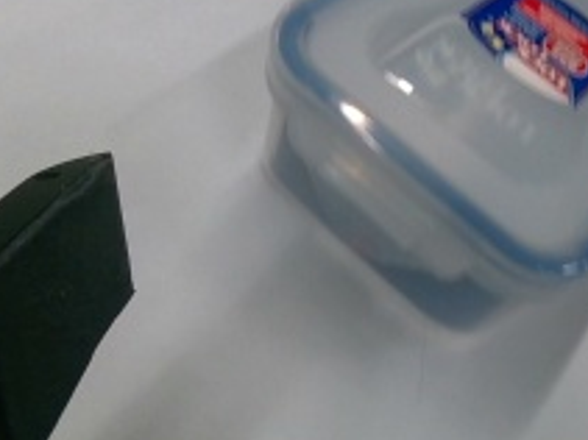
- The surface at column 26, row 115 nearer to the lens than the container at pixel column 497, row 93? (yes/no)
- No.
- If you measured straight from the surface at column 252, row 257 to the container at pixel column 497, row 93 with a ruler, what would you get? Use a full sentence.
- In the real scene, the surface at column 252, row 257 and the container at pixel column 497, row 93 are separated by 7.5cm, point to point.
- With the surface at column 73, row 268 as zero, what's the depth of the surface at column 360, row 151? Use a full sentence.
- From the camera, the surface at column 360, row 151 is more distant than the surface at column 73, row 268 by 4.3cm.
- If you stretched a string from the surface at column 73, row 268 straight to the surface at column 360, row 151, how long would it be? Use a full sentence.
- The segment joining the surface at column 73, row 268 and the surface at column 360, row 151 has a length of 6.5cm.
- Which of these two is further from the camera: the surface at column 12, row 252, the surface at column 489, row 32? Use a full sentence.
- Comparing the surface at column 12, row 252 with the surface at column 489, row 32, the object at greater depth is the surface at column 489, row 32.
